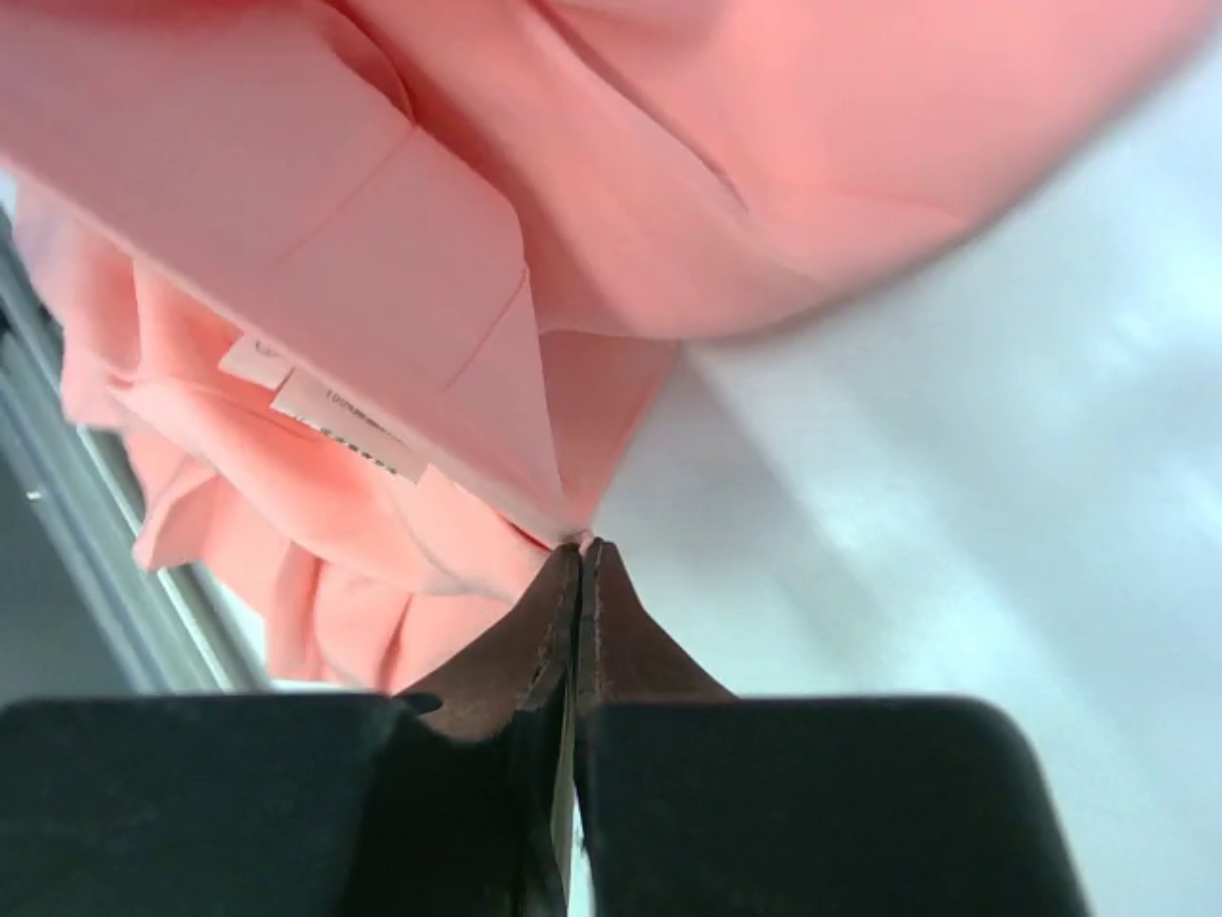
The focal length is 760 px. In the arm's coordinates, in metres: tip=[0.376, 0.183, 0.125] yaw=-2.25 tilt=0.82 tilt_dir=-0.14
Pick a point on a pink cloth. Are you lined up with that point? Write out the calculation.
Pink cloth: at (468, 205)
Spot straight below the gripper: (748, 471)
Error right in the image ≈ -0.044 m
Error up in the image ≈ 0.074 m
Image right, in the arm's axes = (cos(yaw), sin(yaw)) = (cos(-2.25), sin(-2.25)) = (-0.628, -0.778)
Image up, in the arm's axes = (-sin(yaw), cos(yaw)) = (0.778, -0.628)
Move = error right × image right + error up × image up = -0.044 × (-0.628, -0.778) + 0.074 × (0.778, -0.628) = (0.085, -0.012) m
New position = tip + move = (0.376, 0.183) + (0.085, -0.012) = (0.461, 0.171) m
Distance to move = √(0.085² + (-0.012)²) = 0.086 m
Lined up (within 0.02 m)? 0.086 ≥ 0.02, so no
